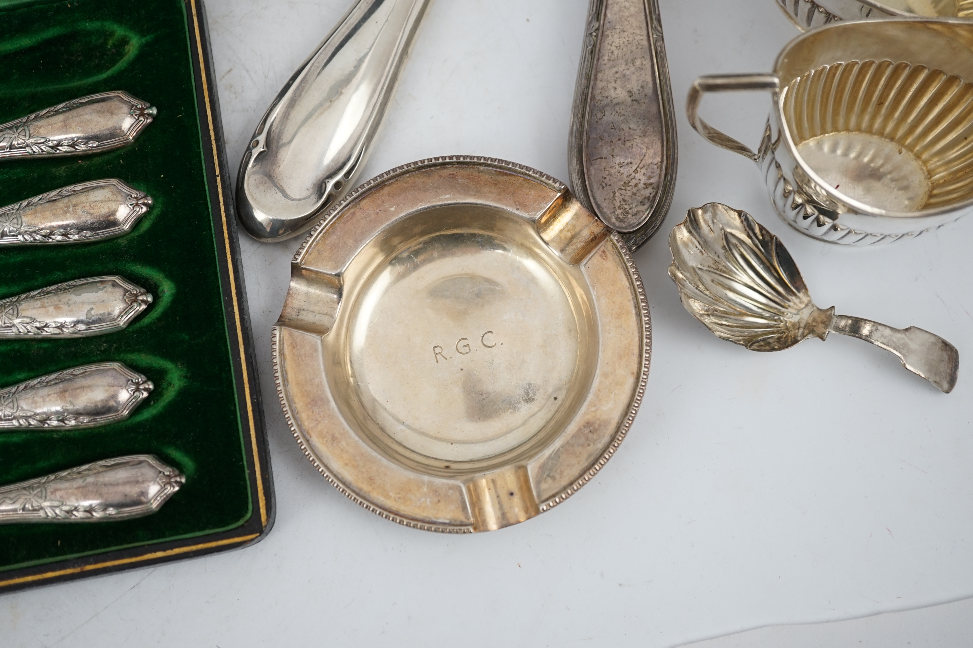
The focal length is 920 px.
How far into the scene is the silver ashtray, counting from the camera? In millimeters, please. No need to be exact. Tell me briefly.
Around 262mm.
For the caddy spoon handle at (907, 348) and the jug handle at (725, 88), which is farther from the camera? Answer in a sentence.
The caddy spoon handle is more distant.
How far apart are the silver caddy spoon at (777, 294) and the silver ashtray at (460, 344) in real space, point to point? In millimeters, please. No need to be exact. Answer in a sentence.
It comes to 91mm.
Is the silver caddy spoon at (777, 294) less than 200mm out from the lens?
no
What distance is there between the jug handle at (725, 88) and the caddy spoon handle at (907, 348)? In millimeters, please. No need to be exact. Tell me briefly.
Best guess: 96mm.
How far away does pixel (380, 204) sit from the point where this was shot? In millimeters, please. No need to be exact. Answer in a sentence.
It's about 254mm away.
